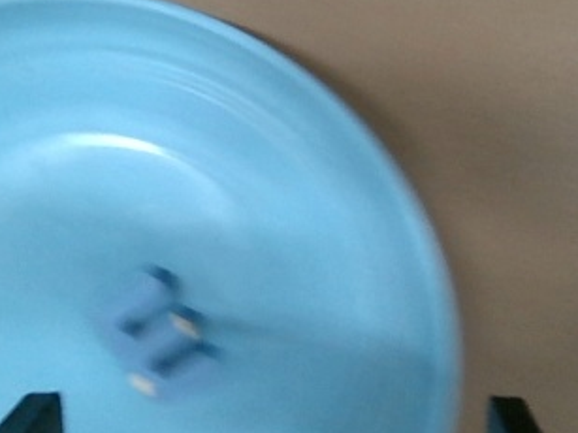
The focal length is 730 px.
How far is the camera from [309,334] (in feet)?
0.705

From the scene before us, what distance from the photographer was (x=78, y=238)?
21.2 cm

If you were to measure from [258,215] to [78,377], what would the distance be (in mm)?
73

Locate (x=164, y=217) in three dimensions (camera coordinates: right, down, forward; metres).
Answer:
(-0.035, 0.000, 0.210)

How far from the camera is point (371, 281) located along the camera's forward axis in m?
0.206

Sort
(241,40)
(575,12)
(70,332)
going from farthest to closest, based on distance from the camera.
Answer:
1. (70,332)
2. (575,12)
3. (241,40)

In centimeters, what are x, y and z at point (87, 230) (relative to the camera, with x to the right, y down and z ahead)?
(-5.7, 0.4, 21.1)

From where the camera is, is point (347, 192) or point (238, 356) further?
point (238, 356)

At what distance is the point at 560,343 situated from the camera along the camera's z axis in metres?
0.219

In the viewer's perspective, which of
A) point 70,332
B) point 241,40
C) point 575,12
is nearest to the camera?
point 241,40

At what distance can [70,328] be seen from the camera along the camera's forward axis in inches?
8.58

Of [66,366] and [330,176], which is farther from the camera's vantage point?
[66,366]

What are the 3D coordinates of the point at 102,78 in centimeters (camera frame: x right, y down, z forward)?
(-5.0, -3.7, 19.6)

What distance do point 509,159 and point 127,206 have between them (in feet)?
0.360

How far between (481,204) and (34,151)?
0.128 m

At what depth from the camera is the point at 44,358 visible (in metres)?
0.220

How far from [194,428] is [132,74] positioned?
4.17 inches

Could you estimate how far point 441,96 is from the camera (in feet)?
0.667

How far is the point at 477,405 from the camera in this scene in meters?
0.225

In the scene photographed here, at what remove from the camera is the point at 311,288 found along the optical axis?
0.695 ft

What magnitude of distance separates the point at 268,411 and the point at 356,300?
0.144 ft

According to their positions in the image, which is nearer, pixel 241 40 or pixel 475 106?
pixel 241 40

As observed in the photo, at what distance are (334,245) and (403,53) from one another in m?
0.057
